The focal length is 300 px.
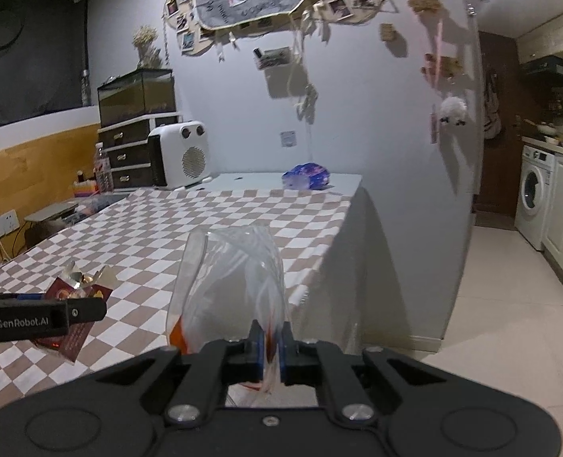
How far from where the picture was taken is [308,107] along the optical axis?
0.994 m

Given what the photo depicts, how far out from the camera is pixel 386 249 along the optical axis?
1080mm

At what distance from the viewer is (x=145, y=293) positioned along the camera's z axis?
0.392m

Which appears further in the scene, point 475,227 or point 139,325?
point 475,227

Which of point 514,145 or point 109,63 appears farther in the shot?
point 514,145

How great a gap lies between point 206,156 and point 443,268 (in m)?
0.991

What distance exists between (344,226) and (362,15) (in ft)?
2.508

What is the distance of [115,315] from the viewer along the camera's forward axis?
0.342 m

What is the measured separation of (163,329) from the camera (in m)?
0.314

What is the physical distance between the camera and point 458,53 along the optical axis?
2.360 ft

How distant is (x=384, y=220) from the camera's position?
1043mm

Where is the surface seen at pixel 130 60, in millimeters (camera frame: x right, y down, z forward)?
(-725, -844, 1153)

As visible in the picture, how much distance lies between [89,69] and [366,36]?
1448 mm

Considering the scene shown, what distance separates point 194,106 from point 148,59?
1.051ft

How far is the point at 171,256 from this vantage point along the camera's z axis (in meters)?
0.499

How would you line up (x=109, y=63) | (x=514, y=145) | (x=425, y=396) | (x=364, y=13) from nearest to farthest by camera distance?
(x=425, y=396) < (x=364, y=13) < (x=109, y=63) < (x=514, y=145)

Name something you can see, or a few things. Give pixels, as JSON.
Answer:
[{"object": "pack", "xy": [75, 292]}, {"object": "washing machine", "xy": [532, 193]}, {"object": "clear plastic bag", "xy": [231, 280]}]

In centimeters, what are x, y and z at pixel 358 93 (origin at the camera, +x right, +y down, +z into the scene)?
(26.0, -46.1, 91.3)
